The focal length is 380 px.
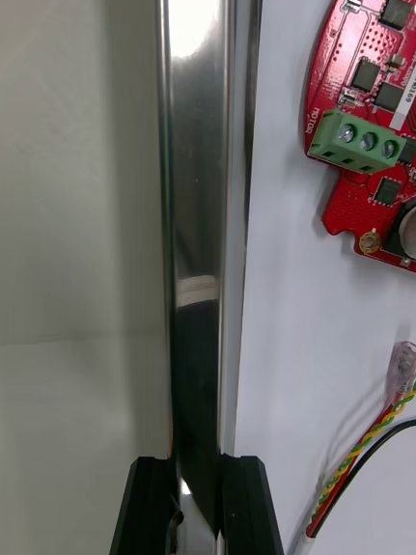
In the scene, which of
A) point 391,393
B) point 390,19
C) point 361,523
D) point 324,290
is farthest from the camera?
point 361,523

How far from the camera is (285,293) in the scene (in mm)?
114

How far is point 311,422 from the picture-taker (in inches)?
5.31

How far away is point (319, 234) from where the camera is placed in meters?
0.110

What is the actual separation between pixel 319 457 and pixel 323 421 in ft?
0.048

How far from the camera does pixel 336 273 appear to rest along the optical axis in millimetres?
115

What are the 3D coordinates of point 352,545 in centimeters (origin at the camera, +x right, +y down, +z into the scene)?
(6.4, 11.8, 16.5)

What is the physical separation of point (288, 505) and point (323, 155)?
12.8cm

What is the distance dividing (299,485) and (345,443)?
0.077 feet

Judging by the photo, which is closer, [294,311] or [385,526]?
[294,311]

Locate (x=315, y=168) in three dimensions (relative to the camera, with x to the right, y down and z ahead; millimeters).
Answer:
(29, -29, 103)

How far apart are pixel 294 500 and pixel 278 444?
29 millimetres

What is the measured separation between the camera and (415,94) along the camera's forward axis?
10.0cm

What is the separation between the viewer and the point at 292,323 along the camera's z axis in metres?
0.118

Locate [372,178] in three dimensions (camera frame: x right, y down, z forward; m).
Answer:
(0.045, -0.027, 0.105)

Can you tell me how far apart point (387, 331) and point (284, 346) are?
0.122 feet

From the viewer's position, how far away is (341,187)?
10.4cm

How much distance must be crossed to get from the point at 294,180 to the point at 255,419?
3.09 inches

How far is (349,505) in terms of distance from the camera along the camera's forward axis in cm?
15.4

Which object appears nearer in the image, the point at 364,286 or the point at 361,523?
the point at 364,286

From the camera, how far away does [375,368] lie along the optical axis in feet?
0.436

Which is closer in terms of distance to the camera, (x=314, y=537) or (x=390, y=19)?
(x=390, y=19)

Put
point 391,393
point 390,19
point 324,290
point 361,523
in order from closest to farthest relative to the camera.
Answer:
point 390,19 < point 324,290 < point 391,393 < point 361,523
